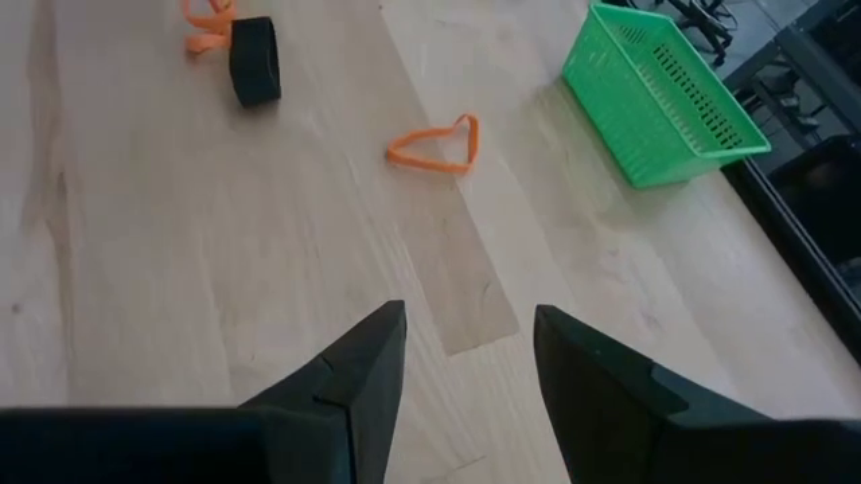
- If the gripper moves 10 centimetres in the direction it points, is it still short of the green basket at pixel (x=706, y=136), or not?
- Yep.
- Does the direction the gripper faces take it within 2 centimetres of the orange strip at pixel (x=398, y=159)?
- Nope.
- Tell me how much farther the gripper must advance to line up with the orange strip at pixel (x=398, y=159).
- 6.3 inches.
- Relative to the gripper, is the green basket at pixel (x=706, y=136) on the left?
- Nope.
